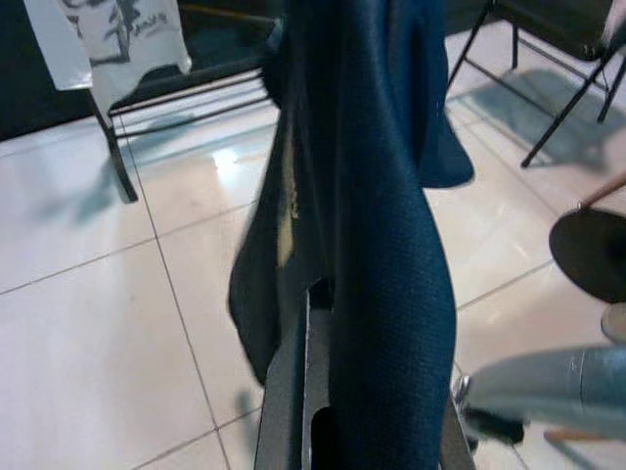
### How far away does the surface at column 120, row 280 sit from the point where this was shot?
1.022 m

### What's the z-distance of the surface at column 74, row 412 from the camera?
0.826 m

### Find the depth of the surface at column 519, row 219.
1.115 m

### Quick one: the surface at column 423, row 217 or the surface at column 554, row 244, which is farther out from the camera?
the surface at column 554, row 244

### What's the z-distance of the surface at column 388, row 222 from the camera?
0.068 m

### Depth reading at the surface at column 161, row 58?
0.953 m

